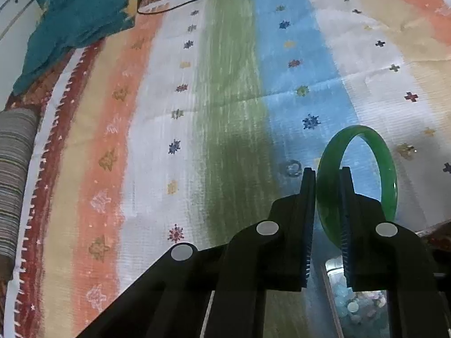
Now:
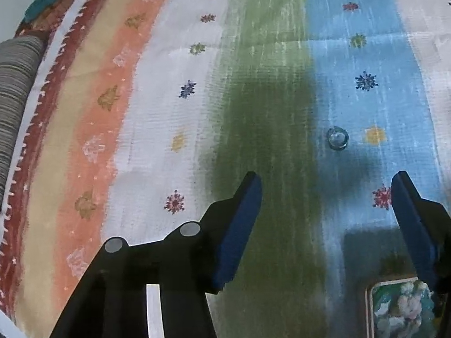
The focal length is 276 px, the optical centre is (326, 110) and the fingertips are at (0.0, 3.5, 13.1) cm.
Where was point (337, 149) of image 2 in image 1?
[294, 176]
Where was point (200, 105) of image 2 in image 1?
[185, 158]
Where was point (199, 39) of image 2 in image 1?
[177, 106]
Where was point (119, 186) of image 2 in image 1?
[128, 229]
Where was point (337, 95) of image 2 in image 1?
[289, 136]
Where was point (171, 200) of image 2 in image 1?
[173, 233]
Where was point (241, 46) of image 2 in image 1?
[211, 107]
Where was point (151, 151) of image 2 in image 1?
[151, 198]
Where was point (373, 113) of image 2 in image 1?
[319, 145]
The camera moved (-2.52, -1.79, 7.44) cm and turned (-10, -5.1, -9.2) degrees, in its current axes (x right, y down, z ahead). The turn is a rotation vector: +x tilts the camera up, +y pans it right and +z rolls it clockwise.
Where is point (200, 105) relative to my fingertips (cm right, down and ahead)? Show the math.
In image 1: (185, 158)
Lens distortion: too large to triangulate
Depth by eye ≈ 25.8 cm
Right of the camera ≈ -12.7 cm
Down from the camera ≈ -0.5 cm
From the fingertips = (right, down, depth) - fingertips = (-12.7, -0.5, 25.8) - (0.0, 3.5, 13.1) = (-12.7, -4.0, 12.7) cm
Is that point where the fingertips would close? no
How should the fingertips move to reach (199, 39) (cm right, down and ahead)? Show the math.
In image 1: (177, 106)
Lens distortion: too large to triangulate
Depth by eye ≈ 30.4 cm
Right of the camera ≈ -15.5 cm
Down from the camera ≈ -8.7 cm
From the fingertips = (right, down, depth) - fingertips = (-15.5, -8.7, 30.4) - (0.0, 3.5, 13.1) = (-15.5, -12.2, 17.3) cm
Is that point where the fingertips would close? no
